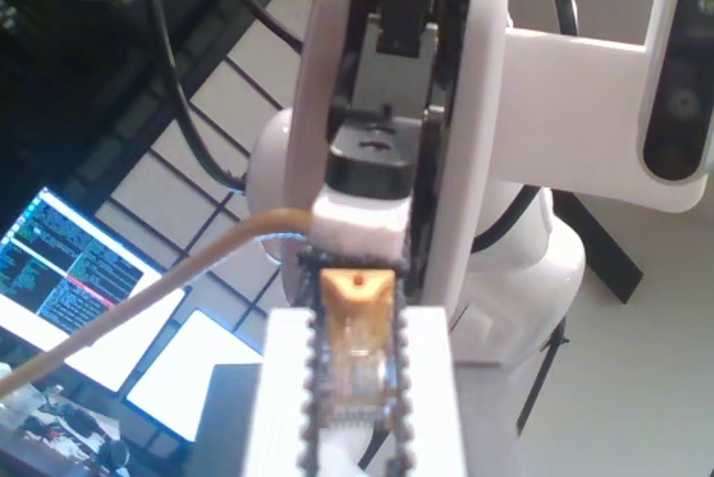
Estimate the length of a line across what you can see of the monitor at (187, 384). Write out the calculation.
Physical size ≈ 28.1 cm
Edge pixels: (158, 421), (229, 332)
Size in pixels = √((229 - 158)² + (421 - 332)²) = 114 px
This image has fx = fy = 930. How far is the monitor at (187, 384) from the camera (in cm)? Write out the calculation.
Distance from the camera = focal length · physical size / size in pixels = 930 · 28.1 / 114 = 229.2 cm
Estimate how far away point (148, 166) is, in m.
2.674
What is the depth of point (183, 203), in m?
2.679
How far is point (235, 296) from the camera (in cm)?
262.3
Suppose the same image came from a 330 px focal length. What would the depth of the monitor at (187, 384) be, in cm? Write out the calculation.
Distance from the camera = focal length · physical size / size in pixels = 330 · 28.1 / 114 = 81.3 cm
